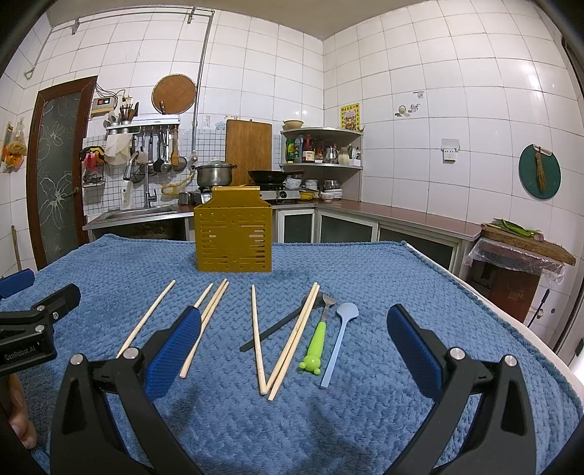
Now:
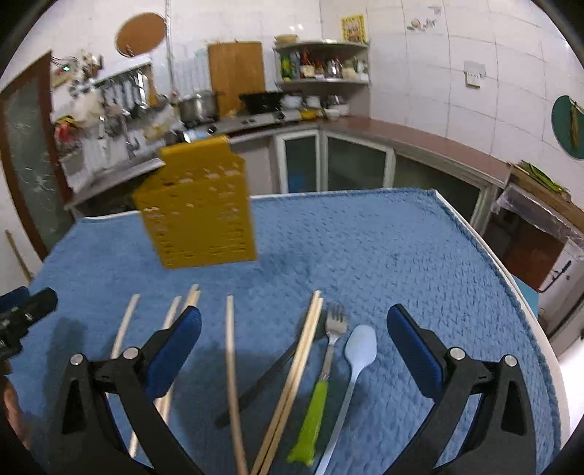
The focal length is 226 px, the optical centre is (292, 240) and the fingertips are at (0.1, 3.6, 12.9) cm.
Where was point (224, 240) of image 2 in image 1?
[251, 253]
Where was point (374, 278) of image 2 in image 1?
[355, 284]
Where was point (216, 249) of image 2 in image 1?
[244, 259]
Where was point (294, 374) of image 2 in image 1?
[300, 322]
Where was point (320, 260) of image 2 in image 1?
[316, 274]
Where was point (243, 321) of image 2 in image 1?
[262, 299]
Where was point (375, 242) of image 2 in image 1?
[356, 268]
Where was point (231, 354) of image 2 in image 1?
[254, 312]
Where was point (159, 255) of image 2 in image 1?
[194, 261]
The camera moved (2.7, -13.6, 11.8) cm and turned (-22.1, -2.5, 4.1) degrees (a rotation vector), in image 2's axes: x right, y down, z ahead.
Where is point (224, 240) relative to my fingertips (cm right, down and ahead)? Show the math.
In image 1: (251, 253)
Lens distortion: small
Without the rotation = (251, 253) rotated by (22.1, 2.5, -4.1) degrees = (257, 166)
Shift in y = 166 - 240 = -74 px
Pixels from centre = 166 - 240 = -74 px
Depth = (focal length × move down - pixels from centre × move ahead) / shift = (226 × (-13.6) - (-74) × 11.8) / (-74) = (-3073.6 - (-873.2)) / (-74) = -2200.4 / (-74) = 29.7 cm
Right of the camera ≈ -9.3 cm
Down from the camera ≈ 0.1 cm
Offset = (right, down, depth) - fingertips = (-9.3, 0.1, 29.7) - (0.1, 3.6, 12.9) = (-9.4, -3.5, 16.8) cm
Between the fingers? no
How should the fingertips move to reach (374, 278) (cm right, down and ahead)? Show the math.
In image 1: (355, 284)
Lens distortion: small
Without the rotation = (355, 284) rotated by (22.1, 2.5, -4.1) degrees = (366, 191)
Shift in y = 191 - 278 = -87 px
Pixels from centre = 191 - 240 = -49 px
Depth = (focal length × move down - pixels from centre × move ahead) / shift = (226 × (-13.6) - (-49) × 11.8) / (-87) = (-3073.6 - (-578.2)) / (-87) = -2495.4 / (-87) = 28.7 cm
Right of the camera ≈ 11.0 cm
Down from the camera ≈ 5.2 cm
Offset = (right, down, depth) - fingertips = (11.0, 5.2, 28.7) - (0.1, 3.6, 12.9) = (10.9, 1.6, 15.8) cm
Between the fingers? no
